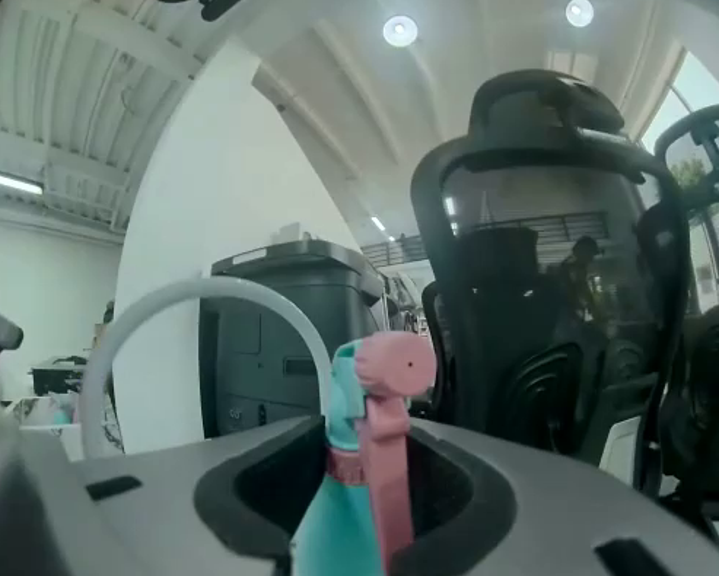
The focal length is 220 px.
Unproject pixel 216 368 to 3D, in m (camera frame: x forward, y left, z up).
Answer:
(0.609, 0.465, -0.252)

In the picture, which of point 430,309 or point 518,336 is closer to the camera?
point 518,336

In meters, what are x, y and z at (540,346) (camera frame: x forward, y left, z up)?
(0.228, -0.231, -0.069)

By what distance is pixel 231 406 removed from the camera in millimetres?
550

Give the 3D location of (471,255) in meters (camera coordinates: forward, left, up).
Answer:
(0.246, -0.133, 0.040)

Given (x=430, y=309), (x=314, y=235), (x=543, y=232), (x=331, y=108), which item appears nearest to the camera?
(x=543, y=232)

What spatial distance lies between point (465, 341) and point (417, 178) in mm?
219

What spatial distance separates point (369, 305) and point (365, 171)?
5.38 metres

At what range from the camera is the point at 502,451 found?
0.188ft

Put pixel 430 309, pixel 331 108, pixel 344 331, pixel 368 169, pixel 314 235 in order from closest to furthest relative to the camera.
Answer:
pixel 344 331 → pixel 430 309 → pixel 314 235 → pixel 331 108 → pixel 368 169

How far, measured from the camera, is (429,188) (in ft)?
0.86

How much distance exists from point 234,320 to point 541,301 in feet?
2.37

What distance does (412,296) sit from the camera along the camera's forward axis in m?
1.89

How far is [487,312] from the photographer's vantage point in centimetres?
24.6

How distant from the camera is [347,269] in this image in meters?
0.59

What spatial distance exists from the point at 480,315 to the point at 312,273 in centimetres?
42.5

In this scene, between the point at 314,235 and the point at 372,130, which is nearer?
the point at 314,235

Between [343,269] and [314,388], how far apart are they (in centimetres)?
31.3

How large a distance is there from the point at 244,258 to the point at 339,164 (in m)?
5.39

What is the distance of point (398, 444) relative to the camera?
0.08 meters

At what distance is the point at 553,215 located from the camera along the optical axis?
21.6cm

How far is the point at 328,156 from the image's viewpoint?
4.83m

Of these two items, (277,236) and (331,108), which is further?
(331,108)
